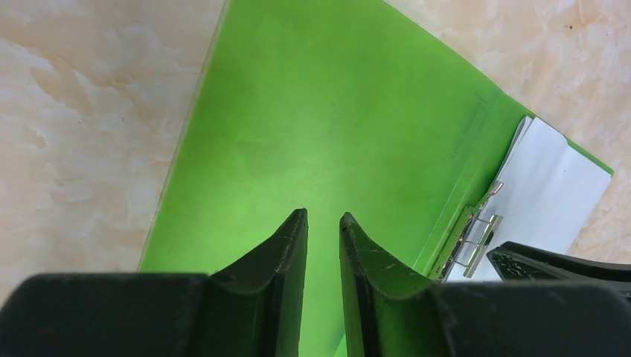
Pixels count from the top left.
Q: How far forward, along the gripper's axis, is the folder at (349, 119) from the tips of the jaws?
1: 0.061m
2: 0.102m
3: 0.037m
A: 2
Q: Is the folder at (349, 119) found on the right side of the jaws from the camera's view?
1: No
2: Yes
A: 2
